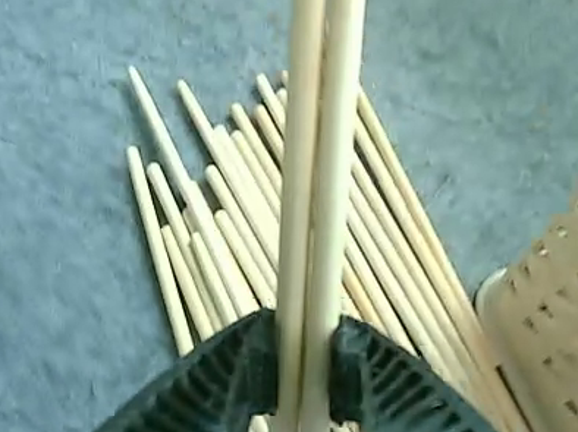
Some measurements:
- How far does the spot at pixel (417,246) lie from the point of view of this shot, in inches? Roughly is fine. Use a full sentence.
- Looking through the camera, the spot at pixel (417,246) is about 11in away.
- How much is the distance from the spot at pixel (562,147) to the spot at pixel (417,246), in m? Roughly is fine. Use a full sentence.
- A string stretched from the spot at pixel (562,147) to the spot at pixel (417,246) would measure 0.09m.
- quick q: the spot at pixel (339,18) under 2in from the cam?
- No.
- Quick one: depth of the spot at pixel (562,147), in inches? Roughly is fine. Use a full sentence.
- Seen from the camera, the spot at pixel (562,147) lies at a depth of 12in.
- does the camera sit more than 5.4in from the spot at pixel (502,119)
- Yes.
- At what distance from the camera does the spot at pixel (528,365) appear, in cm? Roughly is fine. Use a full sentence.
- The distance from the camera to the spot at pixel (528,365) is 24cm.
